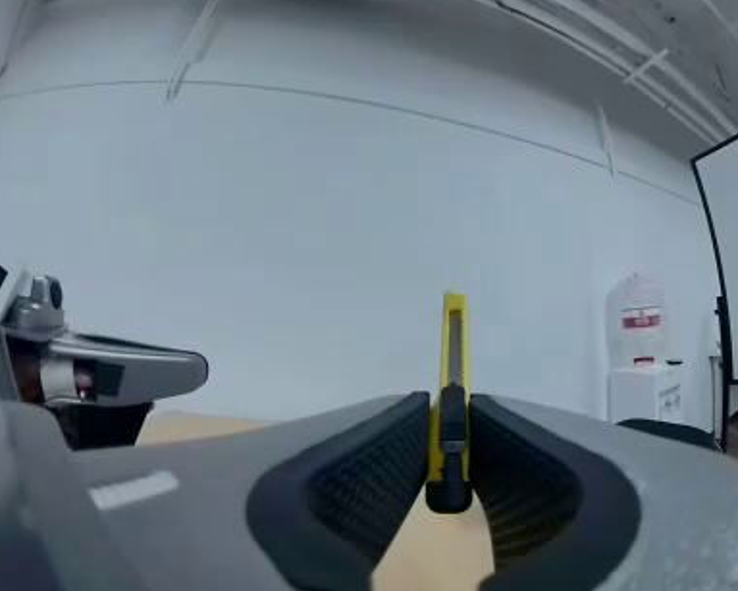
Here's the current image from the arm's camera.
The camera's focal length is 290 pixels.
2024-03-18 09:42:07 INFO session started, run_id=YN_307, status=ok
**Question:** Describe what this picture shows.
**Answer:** A gripper with dark jaws holds a yellow and black utility knife upright in a white-walled room, with another gripper at the left and a water cooler at the right.

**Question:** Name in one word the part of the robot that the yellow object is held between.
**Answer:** Jaws

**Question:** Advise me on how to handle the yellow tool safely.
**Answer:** Keep the blade retracted and grip it by the handle, away from the cutting end.

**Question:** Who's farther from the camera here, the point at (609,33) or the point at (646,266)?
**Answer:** point at (646,266)

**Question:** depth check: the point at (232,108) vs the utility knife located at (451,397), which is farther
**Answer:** point at (232,108)

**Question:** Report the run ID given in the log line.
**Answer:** YN_307

